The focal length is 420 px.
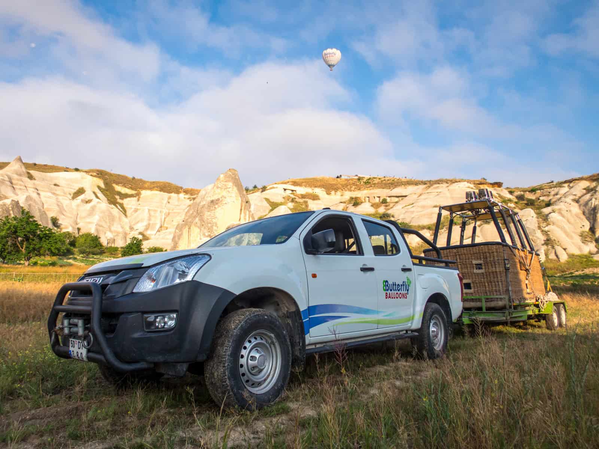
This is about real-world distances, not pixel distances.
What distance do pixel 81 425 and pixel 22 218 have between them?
4675 cm

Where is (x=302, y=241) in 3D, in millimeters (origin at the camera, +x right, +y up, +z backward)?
(30, -180, -4469)

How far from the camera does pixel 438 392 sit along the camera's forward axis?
10.9 feet

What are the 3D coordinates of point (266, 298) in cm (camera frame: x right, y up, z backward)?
(-33, -75, -427)

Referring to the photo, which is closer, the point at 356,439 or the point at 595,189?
the point at 356,439

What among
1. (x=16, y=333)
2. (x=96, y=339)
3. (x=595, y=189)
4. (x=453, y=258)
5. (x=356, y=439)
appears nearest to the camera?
(x=356, y=439)

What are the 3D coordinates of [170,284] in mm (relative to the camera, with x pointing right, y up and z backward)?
(-1042, -487, -3406)

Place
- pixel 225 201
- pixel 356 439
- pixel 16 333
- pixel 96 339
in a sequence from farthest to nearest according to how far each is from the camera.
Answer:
pixel 225 201 → pixel 16 333 → pixel 96 339 → pixel 356 439

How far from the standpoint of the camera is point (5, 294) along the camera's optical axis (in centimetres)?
1190

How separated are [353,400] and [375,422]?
0.71 meters

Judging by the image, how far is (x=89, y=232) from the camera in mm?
59875

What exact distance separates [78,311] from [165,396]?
1199mm

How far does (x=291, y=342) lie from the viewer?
13.5 ft

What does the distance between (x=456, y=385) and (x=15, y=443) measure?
3436 mm

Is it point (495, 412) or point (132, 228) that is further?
point (132, 228)

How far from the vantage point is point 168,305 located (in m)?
3.32

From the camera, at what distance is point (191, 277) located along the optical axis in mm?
3451

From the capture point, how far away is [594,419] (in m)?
2.63

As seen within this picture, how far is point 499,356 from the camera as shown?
4.48 meters

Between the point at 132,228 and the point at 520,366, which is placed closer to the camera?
the point at 520,366

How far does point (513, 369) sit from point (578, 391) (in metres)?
1.08

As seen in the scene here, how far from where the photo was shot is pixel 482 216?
10867 mm

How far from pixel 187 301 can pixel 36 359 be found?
11.3 feet
